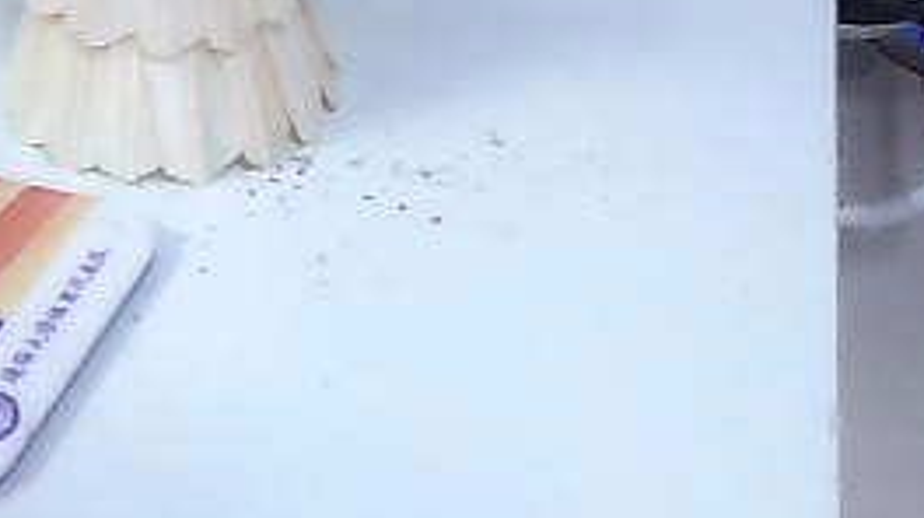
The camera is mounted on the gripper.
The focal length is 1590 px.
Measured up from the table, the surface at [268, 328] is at 0.000 meters.
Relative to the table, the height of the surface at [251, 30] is 0.026 meters.
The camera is 0.169 meters above the table.
